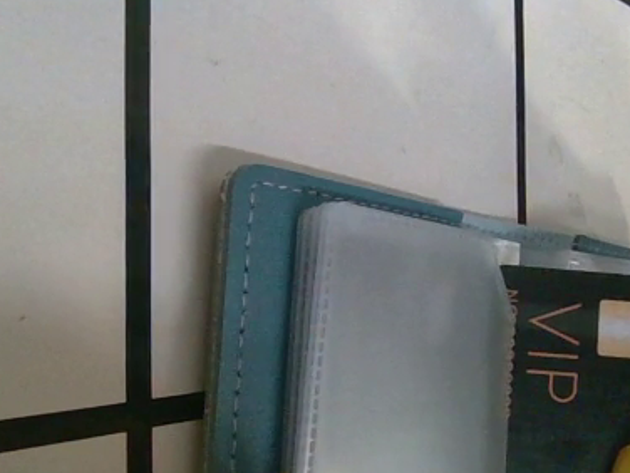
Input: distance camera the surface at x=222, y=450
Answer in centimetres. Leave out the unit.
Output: 9.2
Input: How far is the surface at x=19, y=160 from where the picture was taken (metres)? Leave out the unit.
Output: 0.080
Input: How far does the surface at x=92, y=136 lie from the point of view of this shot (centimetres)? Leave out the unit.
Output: 8.7
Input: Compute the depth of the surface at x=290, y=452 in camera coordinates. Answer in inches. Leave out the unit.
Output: 3.8
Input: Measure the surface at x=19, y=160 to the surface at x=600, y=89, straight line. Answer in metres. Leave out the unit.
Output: 0.162
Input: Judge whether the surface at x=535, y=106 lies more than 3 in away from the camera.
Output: Yes
